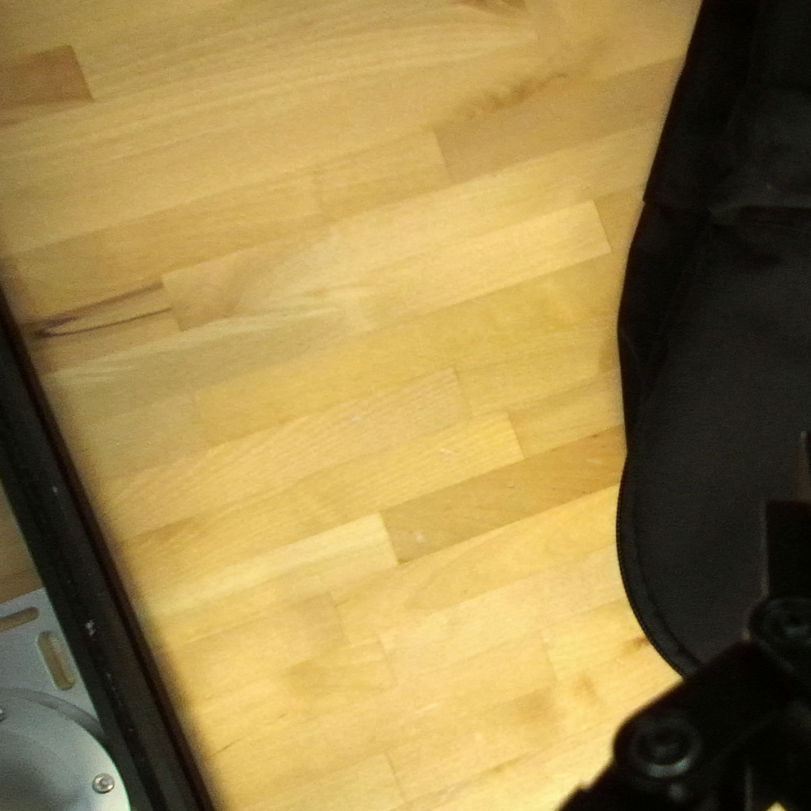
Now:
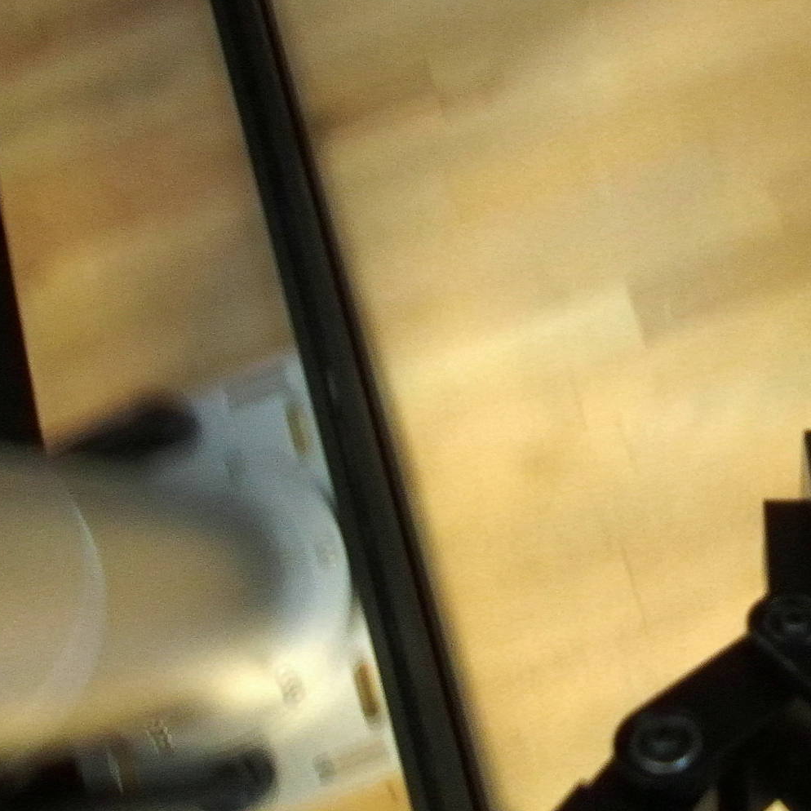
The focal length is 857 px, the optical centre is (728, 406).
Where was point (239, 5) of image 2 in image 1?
out of view
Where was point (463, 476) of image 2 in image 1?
[229, 690]
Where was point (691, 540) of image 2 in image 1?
[445, 733]
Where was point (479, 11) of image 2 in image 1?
[210, 219]
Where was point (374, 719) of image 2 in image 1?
out of view
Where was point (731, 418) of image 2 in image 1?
[478, 629]
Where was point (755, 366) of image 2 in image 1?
[499, 583]
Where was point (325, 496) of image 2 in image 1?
[90, 728]
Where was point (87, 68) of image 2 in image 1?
out of view
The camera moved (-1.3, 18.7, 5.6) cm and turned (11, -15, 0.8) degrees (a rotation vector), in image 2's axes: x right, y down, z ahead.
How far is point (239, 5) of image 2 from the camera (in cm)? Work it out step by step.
In image 1: out of view, so can't triangulate
Estimated depth ≈ 39.9 cm
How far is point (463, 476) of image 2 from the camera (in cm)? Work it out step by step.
In image 1: (229, 690)
Lens distortion: small
Without the rotation = (229, 690) rotated by (-11, 15, -0.8) degrees = (473, 849)
Parallax in y = 849 - 476 = 373 px
Pixels from centre = 849 - 406 = 443 px
Depth = (focal length * move down - pixels from centre * move ahead) / parallax = (857 * 18.7 - 443 * 5.6) / 373 = (16025.9 - 2480.8) / 373 = 13545.1 / 373 = 36.3 cm
